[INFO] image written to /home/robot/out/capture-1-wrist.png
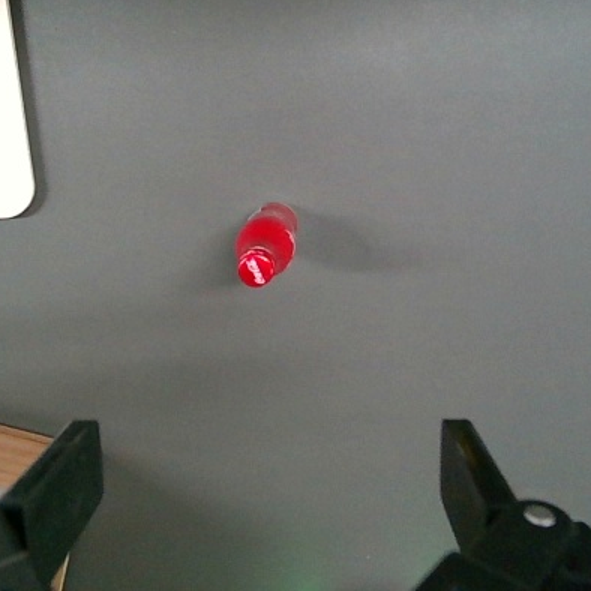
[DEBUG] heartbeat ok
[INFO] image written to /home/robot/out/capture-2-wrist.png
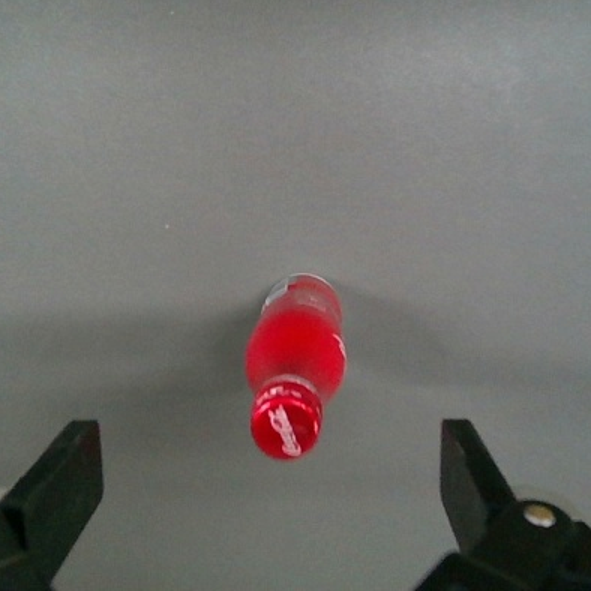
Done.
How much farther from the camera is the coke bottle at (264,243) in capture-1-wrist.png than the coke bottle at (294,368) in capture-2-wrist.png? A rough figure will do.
23 cm
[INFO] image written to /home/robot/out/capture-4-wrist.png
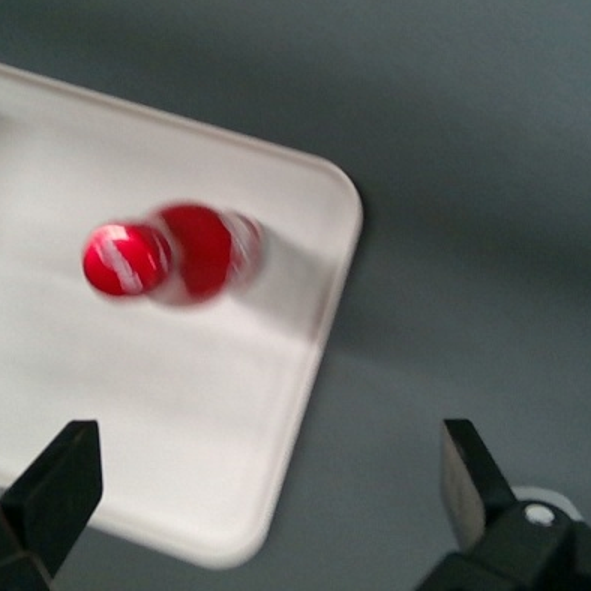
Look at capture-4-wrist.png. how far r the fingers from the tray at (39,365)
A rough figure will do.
28 cm
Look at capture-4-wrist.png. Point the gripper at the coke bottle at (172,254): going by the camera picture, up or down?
up
